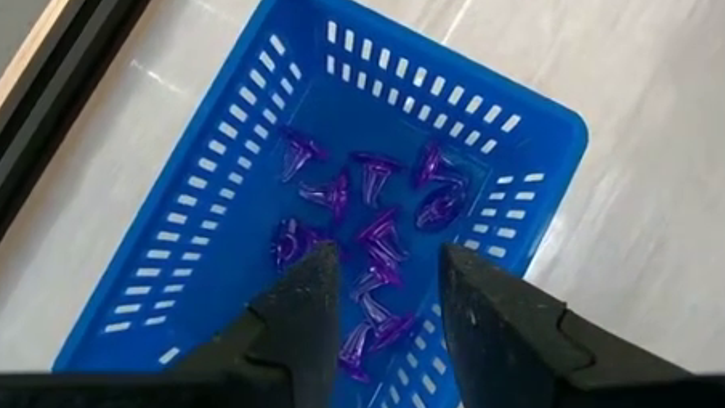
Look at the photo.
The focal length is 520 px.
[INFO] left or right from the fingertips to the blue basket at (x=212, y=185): Left
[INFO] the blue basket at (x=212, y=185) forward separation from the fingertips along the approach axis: 8.1 centimetres
